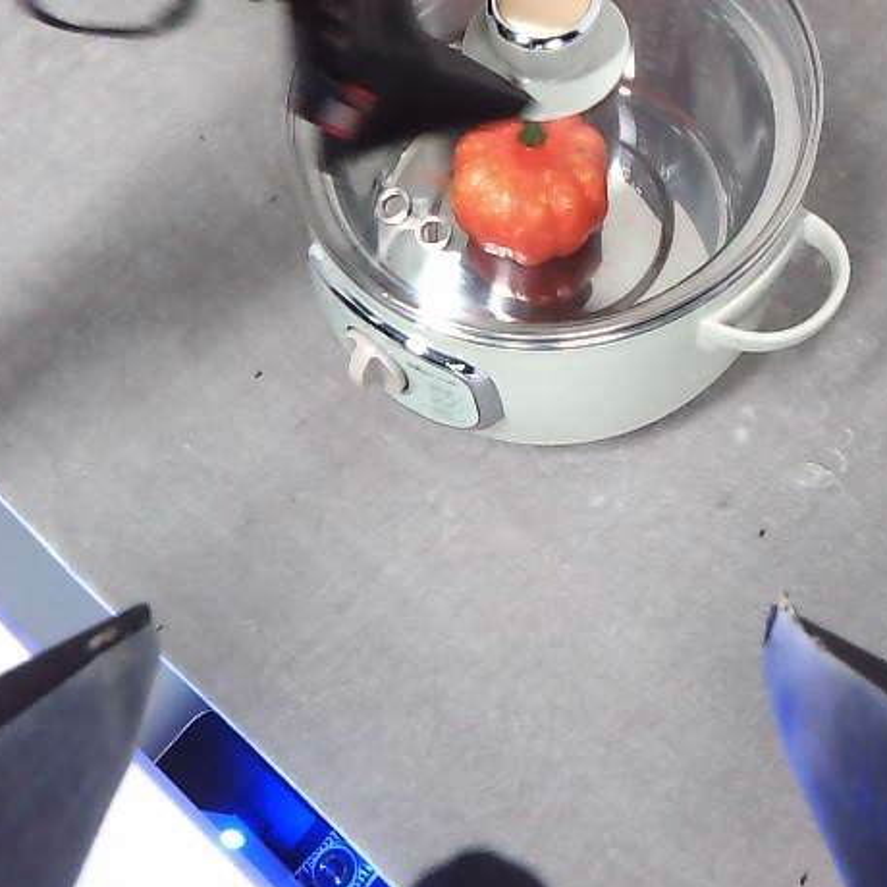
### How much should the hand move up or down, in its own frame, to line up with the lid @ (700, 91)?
Up 0.087 m.

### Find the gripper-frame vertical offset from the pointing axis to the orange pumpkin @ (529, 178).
Up 0.047 m.

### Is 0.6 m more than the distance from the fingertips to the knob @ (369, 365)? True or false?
True.

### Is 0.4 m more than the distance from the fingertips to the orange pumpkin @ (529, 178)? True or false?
True.

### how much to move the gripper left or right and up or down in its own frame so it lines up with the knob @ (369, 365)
Left 0.044 m, down 0.034 m.

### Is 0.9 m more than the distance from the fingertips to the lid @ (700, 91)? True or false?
True.

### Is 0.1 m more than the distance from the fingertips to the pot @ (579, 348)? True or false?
False.

